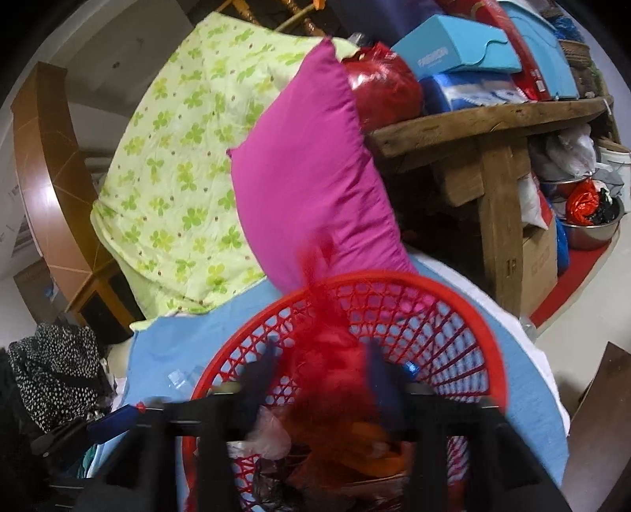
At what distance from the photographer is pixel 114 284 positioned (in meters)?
0.931

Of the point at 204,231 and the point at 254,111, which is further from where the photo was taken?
the point at 204,231

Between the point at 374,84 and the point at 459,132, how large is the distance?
0.139 meters

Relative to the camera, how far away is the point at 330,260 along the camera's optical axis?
0.288 meters

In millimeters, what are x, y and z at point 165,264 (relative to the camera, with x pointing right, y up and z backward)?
(-686, 63, -924)

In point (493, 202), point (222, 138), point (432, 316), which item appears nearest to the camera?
point (432, 316)

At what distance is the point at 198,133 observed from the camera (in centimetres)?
84.7

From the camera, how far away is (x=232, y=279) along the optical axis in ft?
2.986

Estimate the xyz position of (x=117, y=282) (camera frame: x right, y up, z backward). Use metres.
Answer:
(-1.070, -0.026, -0.953)

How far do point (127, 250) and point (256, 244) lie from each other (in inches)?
37.03

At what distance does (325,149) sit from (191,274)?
88.1cm

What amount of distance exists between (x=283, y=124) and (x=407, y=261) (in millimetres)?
232

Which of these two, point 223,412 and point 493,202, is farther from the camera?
point 493,202

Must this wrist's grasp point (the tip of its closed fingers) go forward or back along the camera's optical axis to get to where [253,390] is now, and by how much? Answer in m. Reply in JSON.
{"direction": "back", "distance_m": 0.056}

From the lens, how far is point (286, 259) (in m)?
0.353

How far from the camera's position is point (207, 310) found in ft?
2.718

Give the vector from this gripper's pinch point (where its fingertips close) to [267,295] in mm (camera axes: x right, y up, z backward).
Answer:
(-145, -11, -539)

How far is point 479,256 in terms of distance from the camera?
51.1 cm

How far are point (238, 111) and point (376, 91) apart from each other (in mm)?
535

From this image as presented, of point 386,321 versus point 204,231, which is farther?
point 204,231

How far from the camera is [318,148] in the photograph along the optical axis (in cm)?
23.2

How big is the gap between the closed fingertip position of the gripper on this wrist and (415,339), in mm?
121

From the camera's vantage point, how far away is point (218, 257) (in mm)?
946

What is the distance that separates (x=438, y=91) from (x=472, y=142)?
11.0 cm

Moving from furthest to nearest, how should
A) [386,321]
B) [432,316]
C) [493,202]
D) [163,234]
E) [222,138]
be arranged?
1. [163,234]
2. [222,138]
3. [493,202]
4. [386,321]
5. [432,316]

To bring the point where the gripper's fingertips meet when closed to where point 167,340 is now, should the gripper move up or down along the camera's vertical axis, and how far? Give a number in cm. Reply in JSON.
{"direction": "down", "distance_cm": 17.3}

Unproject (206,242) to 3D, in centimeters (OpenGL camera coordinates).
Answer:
(-49.5, 15.5, -97.4)
